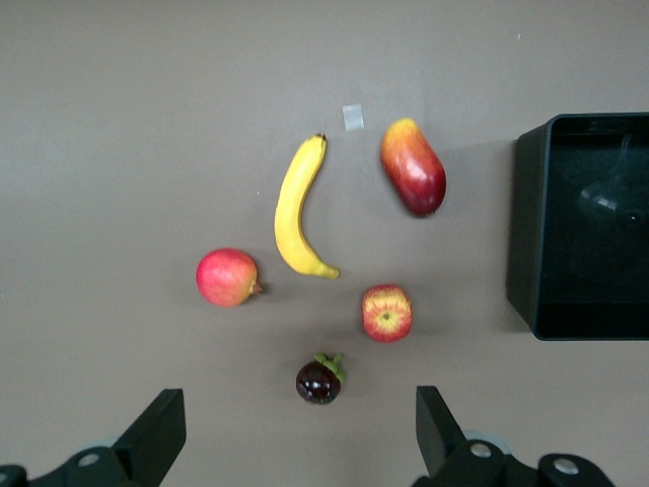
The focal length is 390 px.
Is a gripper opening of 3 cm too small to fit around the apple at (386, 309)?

Yes.

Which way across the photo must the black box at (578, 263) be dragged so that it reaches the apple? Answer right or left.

Left.

